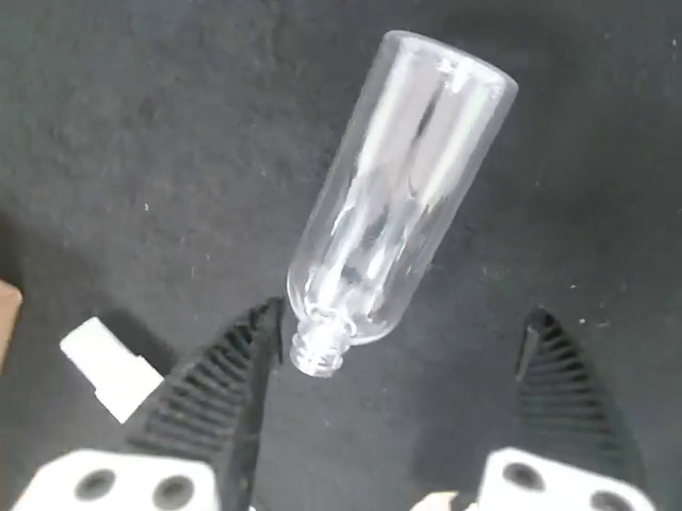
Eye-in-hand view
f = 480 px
the spot at pixel (489,374) depth: 18.4 centimeters.
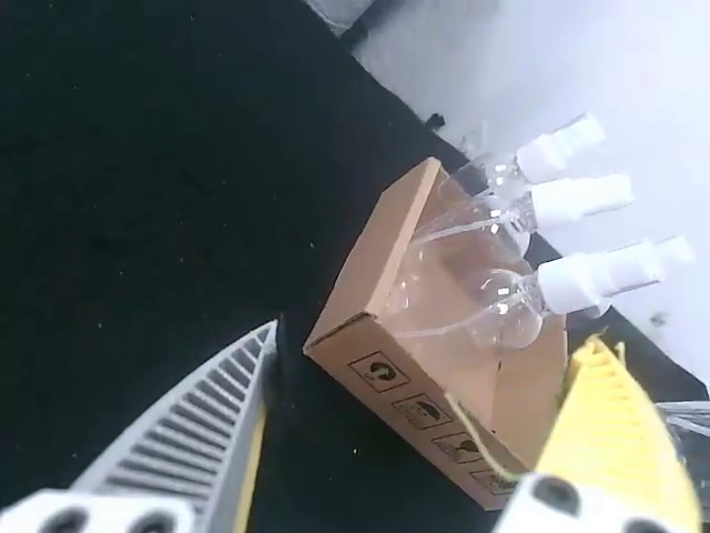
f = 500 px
the spot at pixel (274,204) depth: 29.5 centimeters.
